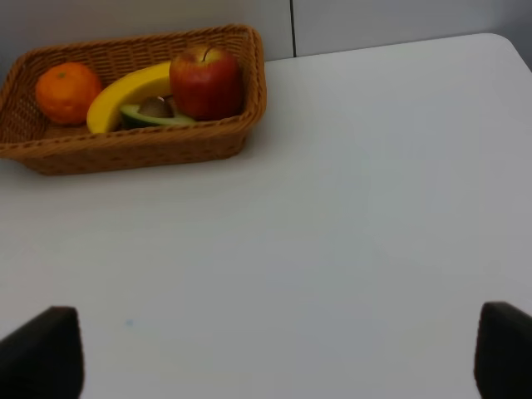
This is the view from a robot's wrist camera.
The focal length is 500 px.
Is the light basket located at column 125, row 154 less than 33 centimetres from the gripper's fingertips? -> no
